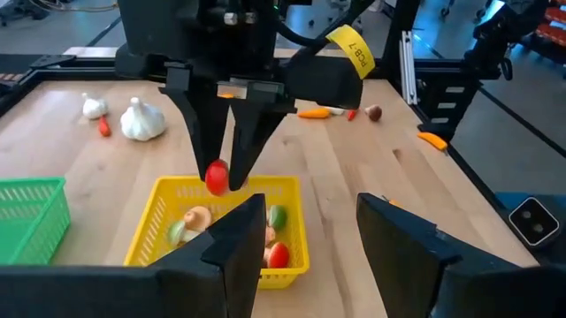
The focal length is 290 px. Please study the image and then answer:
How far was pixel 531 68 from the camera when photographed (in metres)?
2.783

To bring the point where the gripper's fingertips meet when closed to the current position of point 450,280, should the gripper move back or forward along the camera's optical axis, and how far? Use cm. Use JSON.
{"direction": "back", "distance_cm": 5.5}

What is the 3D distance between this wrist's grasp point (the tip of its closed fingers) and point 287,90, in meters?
0.089

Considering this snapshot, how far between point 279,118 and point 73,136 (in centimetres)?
38.6

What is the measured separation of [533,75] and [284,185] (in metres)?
3.399

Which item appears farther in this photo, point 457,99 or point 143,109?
point 457,99

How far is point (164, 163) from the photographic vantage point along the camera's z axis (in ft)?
1.325

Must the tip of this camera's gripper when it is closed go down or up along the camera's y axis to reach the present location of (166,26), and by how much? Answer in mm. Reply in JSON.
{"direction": "up", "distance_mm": 89}

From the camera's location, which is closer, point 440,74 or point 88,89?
point 88,89

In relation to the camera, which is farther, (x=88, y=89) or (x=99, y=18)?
(x=99, y=18)

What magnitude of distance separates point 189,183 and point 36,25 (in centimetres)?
428.8

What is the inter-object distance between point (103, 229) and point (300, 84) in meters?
0.287

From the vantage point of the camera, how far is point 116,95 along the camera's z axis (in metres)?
0.536

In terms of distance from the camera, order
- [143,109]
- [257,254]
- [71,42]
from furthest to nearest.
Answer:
[71,42] → [143,109] → [257,254]

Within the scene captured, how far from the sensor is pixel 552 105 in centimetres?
223.0

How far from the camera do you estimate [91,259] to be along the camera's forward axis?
291mm

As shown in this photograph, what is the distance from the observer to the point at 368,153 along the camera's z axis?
0.447m

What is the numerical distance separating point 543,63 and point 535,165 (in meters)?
1.974

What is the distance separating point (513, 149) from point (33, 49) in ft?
13.500

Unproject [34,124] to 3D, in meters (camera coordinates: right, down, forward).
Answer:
(-0.406, -0.061, 0.458)

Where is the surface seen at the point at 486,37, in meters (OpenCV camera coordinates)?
(0.433, -0.267, 0.609)

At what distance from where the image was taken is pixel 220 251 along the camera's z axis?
64 millimetres

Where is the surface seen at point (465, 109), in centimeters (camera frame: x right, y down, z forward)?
(45.0, -13.2, 71.0)

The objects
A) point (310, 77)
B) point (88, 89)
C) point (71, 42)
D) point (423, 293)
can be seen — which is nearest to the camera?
point (423, 293)

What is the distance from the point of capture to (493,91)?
237.2cm

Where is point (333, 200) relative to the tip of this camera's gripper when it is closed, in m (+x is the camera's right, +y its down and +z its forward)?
(0.052, 0.031, 0.259)

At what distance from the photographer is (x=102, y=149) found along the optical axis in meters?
0.419
